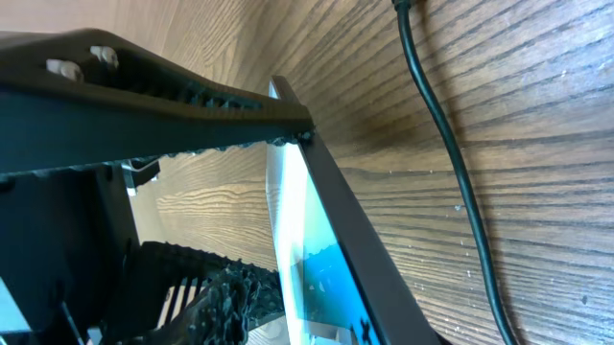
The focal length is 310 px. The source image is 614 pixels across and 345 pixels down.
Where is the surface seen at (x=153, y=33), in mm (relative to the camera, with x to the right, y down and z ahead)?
(-222, -202, 452)

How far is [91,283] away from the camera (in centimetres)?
11.5

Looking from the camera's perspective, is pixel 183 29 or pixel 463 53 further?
pixel 183 29

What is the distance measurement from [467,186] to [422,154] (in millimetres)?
27

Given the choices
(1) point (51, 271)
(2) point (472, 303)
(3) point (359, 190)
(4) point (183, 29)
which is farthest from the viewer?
(4) point (183, 29)

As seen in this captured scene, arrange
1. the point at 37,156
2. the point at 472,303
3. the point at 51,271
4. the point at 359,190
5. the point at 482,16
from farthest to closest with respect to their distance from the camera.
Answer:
the point at 359,190, the point at 472,303, the point at 482,16, the point at 51,271, the point at 37,156

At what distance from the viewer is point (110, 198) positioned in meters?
0.124

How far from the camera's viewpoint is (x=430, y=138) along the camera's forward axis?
0.146 meters

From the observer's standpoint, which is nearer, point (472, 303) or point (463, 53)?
point (463, 53)

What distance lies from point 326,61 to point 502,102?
10.1 centimetres

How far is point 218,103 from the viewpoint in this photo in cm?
9.8

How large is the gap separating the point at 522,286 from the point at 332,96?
13.5 cm

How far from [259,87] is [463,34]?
0.167 m

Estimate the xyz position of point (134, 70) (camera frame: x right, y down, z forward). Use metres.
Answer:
(-0.054, -0.032, 0.099)

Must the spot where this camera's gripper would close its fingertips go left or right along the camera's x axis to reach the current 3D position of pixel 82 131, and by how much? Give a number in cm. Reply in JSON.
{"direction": "left", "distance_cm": 4.6}

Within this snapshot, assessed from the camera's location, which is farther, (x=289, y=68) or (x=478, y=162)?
(x=289, y=68)

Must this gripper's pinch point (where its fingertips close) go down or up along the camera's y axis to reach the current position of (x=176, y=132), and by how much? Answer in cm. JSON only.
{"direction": "up", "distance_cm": 4.4}

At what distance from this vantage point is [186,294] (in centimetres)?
13.5

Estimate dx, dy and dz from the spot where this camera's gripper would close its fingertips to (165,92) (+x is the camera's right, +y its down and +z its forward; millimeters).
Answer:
(-44, -60, 4)

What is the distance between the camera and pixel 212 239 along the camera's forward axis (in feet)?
1.498

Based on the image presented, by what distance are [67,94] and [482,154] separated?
0.139m

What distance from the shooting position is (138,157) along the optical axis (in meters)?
0.073

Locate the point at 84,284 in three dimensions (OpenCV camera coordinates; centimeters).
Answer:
(-7.9, 4.1, 11.1)

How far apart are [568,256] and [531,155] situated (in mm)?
39

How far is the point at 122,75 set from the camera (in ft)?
0.316

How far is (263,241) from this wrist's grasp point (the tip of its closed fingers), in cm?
23.1

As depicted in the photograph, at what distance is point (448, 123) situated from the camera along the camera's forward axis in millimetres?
130
